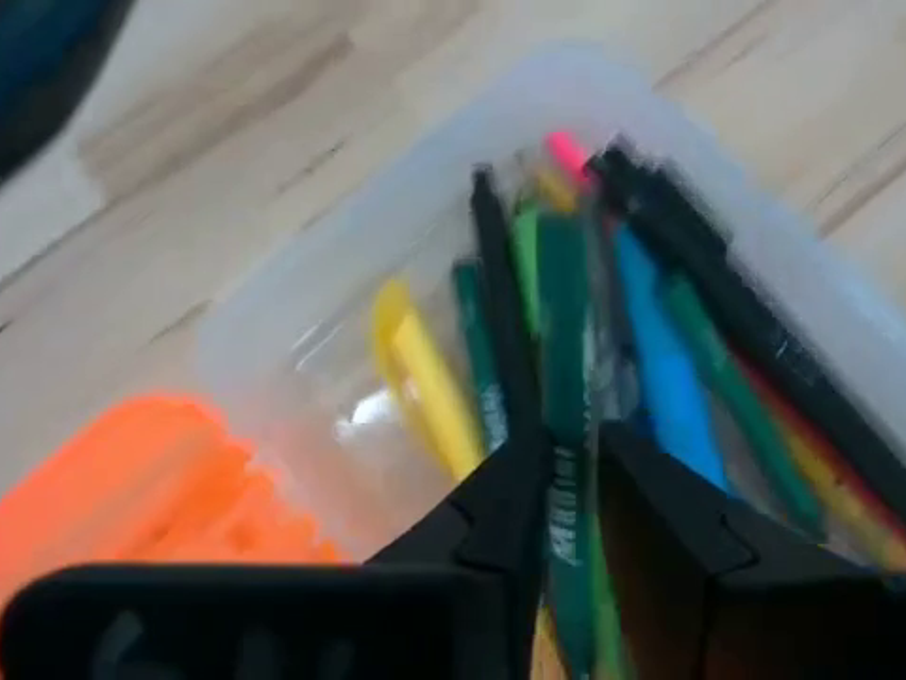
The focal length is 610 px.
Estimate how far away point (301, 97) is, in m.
0.194
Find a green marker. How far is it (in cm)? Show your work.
Pixel: (723, 376)
Edges: (664, 278), (821, 539)
Apparent size = √((821 − 664)² + (539 − 278)²) = 305 px
True size ≈ 8.1 cm
Distance = focal length × true size / apparent size = 610 × 8.1 / 305 = 16.2 cm
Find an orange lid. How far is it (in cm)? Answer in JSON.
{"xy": [148, 493], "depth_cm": 15.9}
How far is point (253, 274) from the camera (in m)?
0.183
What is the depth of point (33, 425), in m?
0.175
